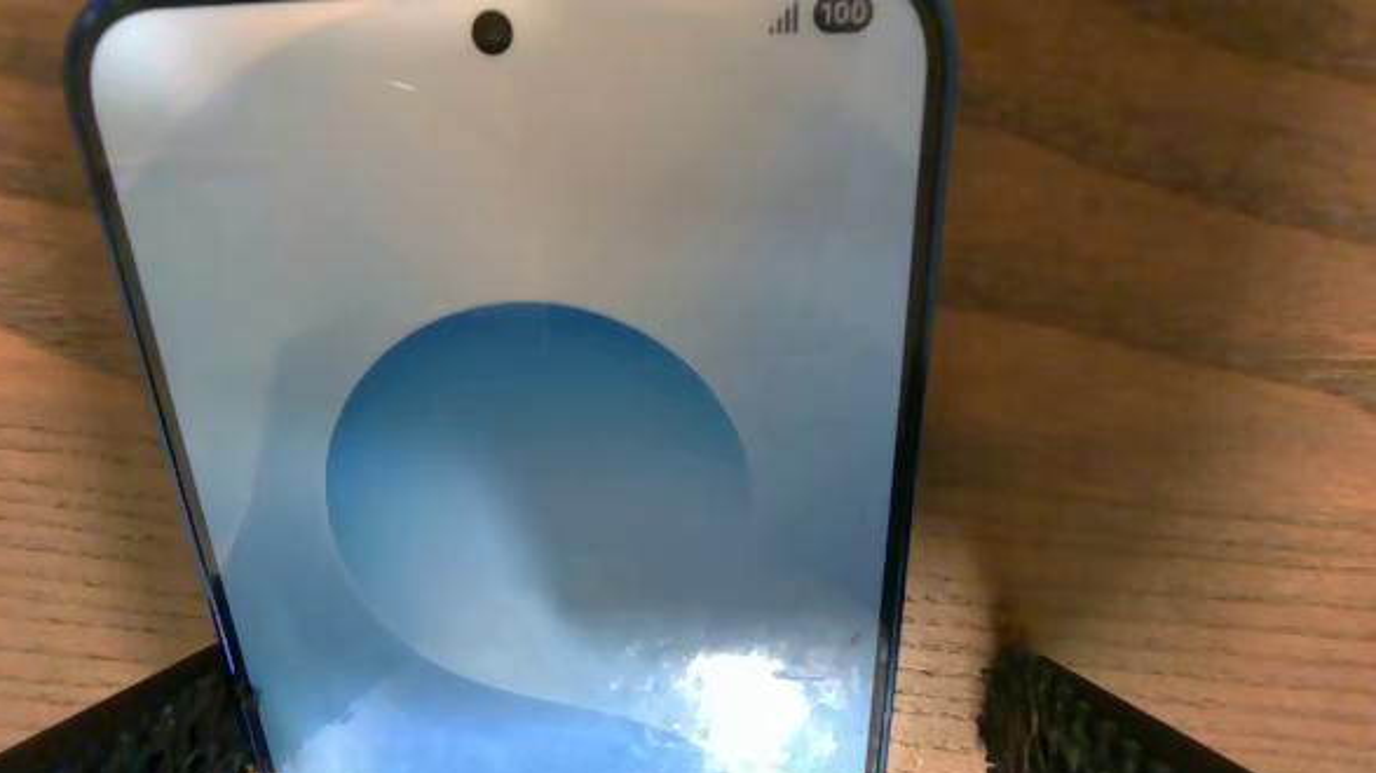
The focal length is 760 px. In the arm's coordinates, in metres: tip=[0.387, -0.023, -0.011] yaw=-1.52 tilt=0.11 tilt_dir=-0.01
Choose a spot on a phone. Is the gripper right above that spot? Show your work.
Phone: at (523, 235)
Going straight down, the gripper lands at: (623, 691)
Offset right in the image ~ -0.010 m
Offset up in the image ~ 0.057 m
Image right, in the arm's axes = (cos(yaw), sin(yaw)) = (cos(-1.52), sin(-1.52)) = (0.051, -0.999)
Image up, in the arm's axes = (-sin(yaw), cos(yaw)) = (0.999, 0.051)
Move = offset right * image right + offset up * image up = -0.010 * (0.051, -0.999) + 0.057 * (0.999, 0.051) = (0.056, 0.013) m
Goal = tip + move = (0.387, -0.023) + (0.056, 0.013) = (0.443, -0.010) m
Length of the move = sqrt(0.056**2 + 0.013**2) = 0.057 m
Lined up (within 0.02 m)? 0.057 >= 0.02, so no
